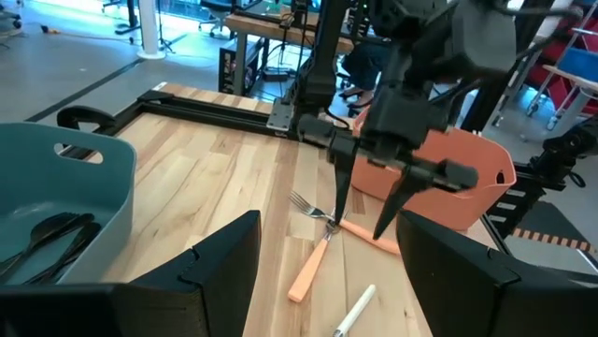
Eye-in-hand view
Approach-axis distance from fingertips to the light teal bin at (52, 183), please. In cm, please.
26.3 centimeters.

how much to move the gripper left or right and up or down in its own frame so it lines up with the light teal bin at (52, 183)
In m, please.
Left 0.336 meters, down 0.093 meters.

